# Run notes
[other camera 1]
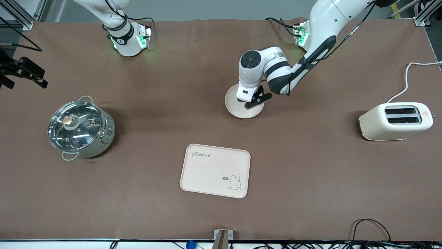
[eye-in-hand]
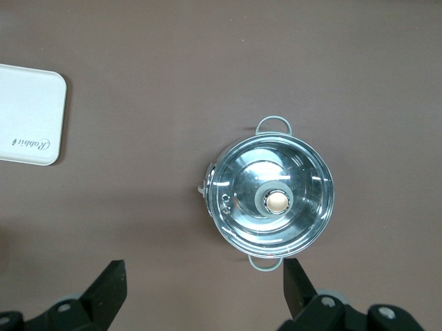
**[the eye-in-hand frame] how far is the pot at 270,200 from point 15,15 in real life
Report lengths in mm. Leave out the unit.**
706

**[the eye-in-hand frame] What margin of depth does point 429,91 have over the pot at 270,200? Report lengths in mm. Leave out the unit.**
165

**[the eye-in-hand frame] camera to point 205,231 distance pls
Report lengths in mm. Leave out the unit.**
645

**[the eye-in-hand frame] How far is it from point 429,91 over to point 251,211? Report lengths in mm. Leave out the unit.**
514

